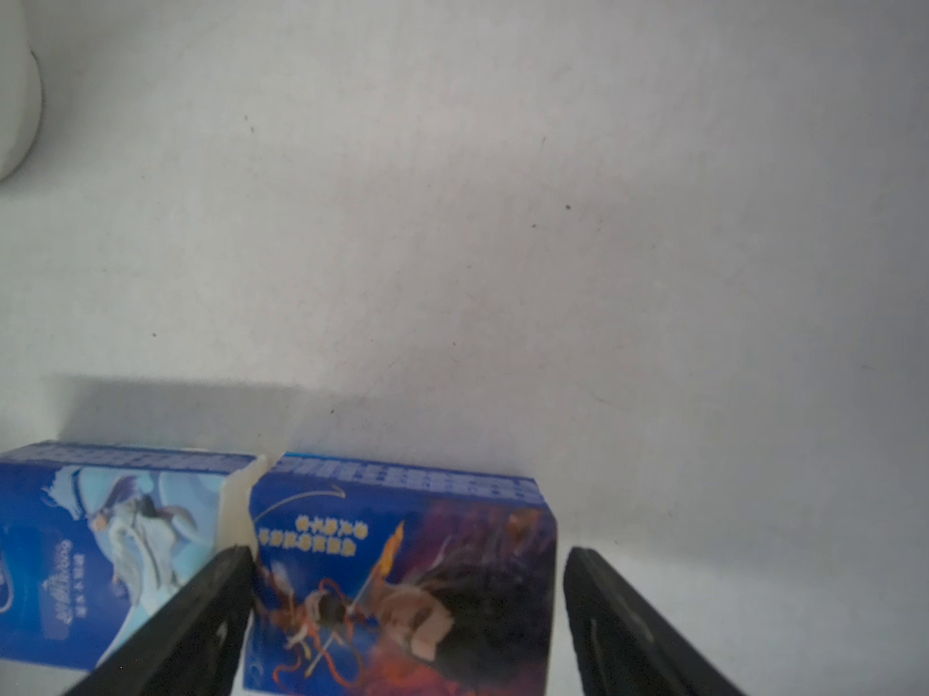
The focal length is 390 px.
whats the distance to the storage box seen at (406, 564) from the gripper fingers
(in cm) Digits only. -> 0.8
